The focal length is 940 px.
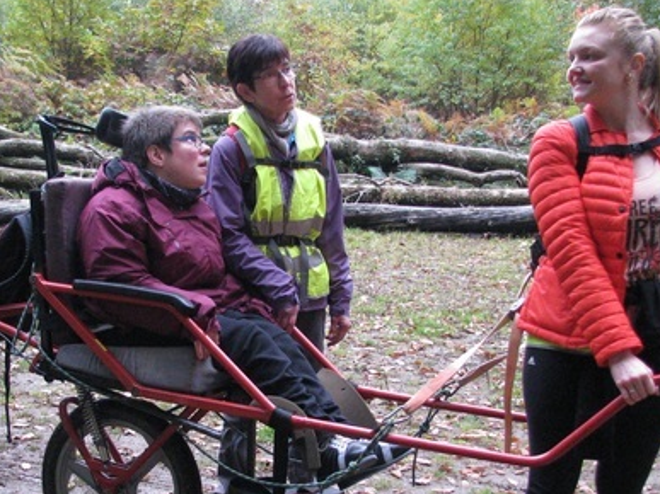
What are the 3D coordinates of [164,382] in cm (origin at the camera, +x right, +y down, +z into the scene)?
(-61, 50, 341)

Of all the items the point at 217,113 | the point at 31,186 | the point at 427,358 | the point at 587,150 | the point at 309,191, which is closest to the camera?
the point at 587,150

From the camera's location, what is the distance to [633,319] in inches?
112

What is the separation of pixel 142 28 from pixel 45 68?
10.0 feet

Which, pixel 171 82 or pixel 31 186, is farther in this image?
pixel 171 82

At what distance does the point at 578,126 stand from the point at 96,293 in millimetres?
1711

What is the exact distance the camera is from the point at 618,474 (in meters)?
3.00

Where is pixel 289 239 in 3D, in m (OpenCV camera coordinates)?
(-0.17, -0.03, 3.84)

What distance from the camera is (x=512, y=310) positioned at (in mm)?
3150

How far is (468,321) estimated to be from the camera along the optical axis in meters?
8.54

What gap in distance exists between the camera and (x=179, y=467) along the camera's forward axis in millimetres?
3596

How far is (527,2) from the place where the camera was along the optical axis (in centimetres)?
2278

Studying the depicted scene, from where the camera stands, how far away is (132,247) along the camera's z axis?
3430 mm

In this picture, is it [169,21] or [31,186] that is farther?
[169,21]

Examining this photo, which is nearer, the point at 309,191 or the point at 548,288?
the point at 548,288

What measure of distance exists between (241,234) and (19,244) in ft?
2.84

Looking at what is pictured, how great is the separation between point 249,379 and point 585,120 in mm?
1444

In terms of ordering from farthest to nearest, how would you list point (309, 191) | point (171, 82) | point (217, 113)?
point (171, 82) → point (217, 113) → point (309, 191)

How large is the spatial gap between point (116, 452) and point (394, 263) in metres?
7.66

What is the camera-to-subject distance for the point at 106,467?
12.2 feet

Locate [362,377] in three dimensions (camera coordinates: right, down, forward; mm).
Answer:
(237, 958, 6842)

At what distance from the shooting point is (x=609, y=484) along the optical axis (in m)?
3.04

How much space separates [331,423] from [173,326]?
26.7 inches
